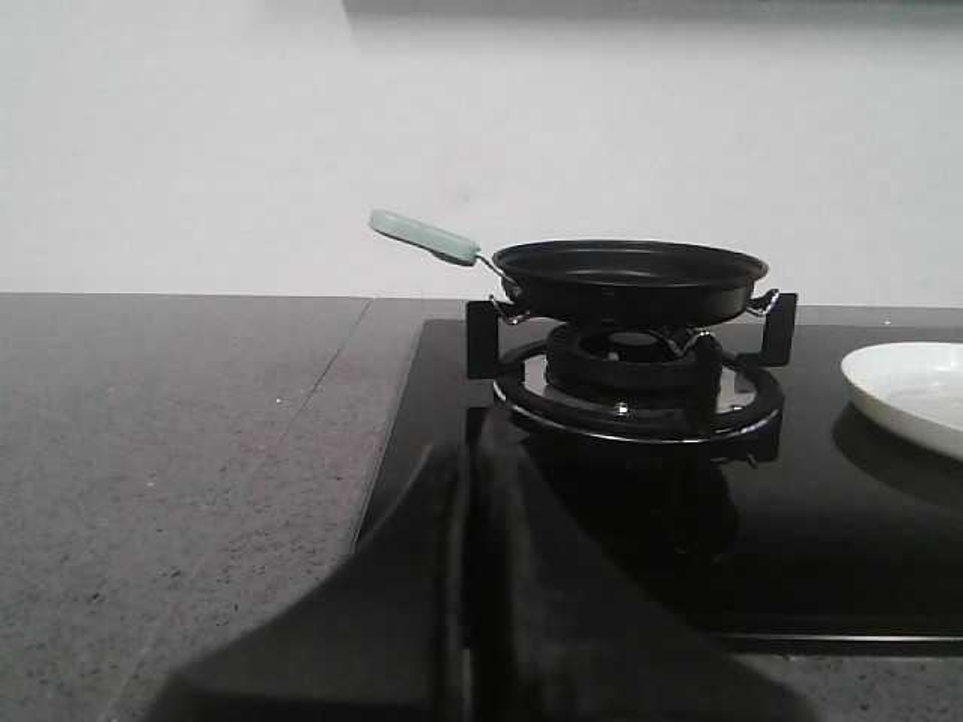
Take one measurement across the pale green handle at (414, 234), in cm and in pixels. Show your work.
Actual size ≈ 6.6 cm
Edges: (369, 219), (481, 258)
Apparent size = √((481 − 369)² + (258 − 219)²) = 119 px
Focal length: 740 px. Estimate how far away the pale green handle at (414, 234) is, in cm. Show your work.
Depth = focal length × actual size ÷ apparent size = 740 × 6.6 ÷ 119 = 41.0 cm
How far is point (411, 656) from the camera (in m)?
0.061
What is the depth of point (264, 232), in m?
0.725
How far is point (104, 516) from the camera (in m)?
0.332
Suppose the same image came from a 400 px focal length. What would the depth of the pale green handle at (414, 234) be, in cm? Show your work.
Depth = focal length × actual size ÷ apparent size = 400 × 6.6 ÷ 119 = 22.2 cm
